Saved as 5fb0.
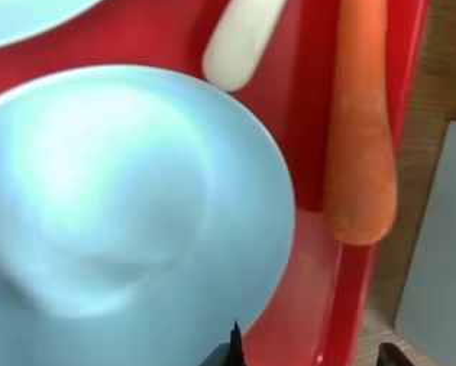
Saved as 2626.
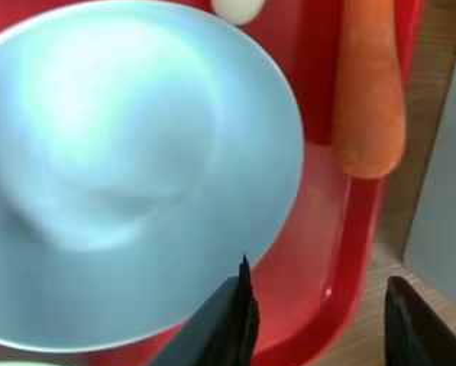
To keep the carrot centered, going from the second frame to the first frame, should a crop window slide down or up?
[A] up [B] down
[B]
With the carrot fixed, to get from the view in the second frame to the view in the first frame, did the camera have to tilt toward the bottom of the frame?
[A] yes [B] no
[B]
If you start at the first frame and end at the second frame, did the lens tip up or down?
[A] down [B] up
[A]
